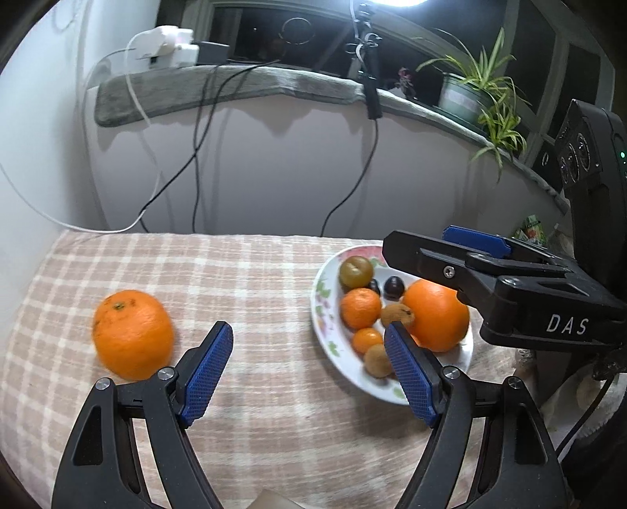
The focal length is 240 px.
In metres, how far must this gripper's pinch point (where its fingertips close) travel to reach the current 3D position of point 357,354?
0.09

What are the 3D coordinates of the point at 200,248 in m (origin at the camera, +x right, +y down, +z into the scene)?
(-0.125, -0.014, 0.256)

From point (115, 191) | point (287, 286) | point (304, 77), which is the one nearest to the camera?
point (287, 286)

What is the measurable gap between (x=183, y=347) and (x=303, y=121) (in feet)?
1.13

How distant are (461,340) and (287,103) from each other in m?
0.39

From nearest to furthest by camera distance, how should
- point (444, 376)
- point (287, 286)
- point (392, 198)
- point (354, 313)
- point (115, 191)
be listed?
point (444, 376) < point (354, 313) < point (287, 286) < point (115, 191) < point (392, 198)

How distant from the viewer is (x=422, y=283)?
0.685ft

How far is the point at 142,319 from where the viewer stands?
138 mm

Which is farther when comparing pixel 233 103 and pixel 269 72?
pixel 233 103

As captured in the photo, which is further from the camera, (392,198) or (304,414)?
(392,198)

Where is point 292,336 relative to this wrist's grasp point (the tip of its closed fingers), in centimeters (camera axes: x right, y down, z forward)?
(-1.5, 3.4, 8.0)

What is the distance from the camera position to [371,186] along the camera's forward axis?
443mm

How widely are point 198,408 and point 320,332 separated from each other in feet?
0.40

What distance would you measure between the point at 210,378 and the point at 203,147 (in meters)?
0.36

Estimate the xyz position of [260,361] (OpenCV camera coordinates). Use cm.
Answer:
(-4.1, 8.5, 18.8)

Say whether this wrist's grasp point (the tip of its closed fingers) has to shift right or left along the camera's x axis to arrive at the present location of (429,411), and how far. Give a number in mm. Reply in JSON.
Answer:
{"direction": "right", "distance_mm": 38}

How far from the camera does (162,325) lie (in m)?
0.15

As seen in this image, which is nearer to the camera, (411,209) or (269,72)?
(269,72)

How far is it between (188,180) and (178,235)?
0.16 meters

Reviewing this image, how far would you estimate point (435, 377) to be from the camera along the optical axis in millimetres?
67

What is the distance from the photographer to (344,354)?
18.1 cm

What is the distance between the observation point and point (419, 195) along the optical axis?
1.561 feet

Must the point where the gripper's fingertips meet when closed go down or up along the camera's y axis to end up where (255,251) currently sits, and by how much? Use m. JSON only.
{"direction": "up", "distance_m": 0.045}

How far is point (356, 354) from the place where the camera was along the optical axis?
0.19m

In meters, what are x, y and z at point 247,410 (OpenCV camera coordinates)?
(-0.047, 0.116, 0.156)

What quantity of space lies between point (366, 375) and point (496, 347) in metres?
0.21

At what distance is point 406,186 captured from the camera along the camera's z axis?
0.45m
